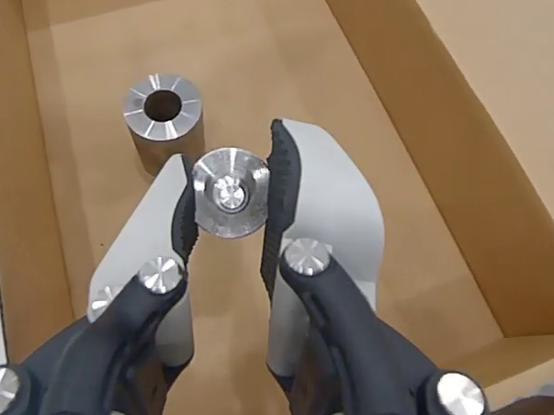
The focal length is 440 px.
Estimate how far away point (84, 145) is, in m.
0.26
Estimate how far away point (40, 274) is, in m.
0.20
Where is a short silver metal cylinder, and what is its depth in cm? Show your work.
Pixel: (161, 106)
Edges: (131, 132), (202, 106)
Apparent size = sqrt((202 - 131)**2 + (132 - 106)**2) = 76 px
Real size ~ 3.5 cm
Distance from the camera = focal length * real size / apparent size = 440 * 3.5 / 76 = 20.3 cm
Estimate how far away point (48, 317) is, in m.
0.19
